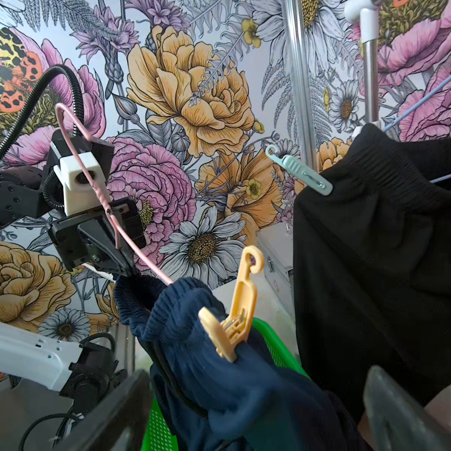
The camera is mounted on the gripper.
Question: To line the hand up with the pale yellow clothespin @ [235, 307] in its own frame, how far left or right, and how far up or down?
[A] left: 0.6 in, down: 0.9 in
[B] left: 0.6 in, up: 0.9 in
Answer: A

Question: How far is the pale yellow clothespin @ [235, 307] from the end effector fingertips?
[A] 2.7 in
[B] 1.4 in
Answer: A

